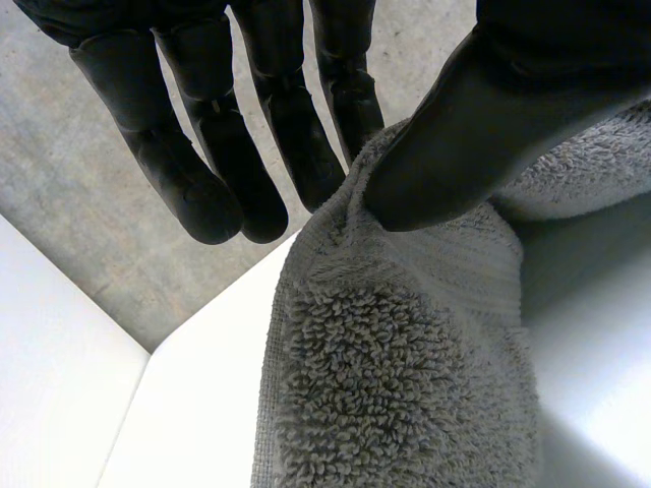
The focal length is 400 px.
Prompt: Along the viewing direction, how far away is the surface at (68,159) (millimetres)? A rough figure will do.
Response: ~624 mm

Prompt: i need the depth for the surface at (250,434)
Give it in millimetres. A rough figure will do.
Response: ~313 mm

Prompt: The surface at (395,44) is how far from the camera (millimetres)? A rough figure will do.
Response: ~707 mm

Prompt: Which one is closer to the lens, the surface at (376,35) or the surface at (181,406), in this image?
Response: the surface at (181,406)

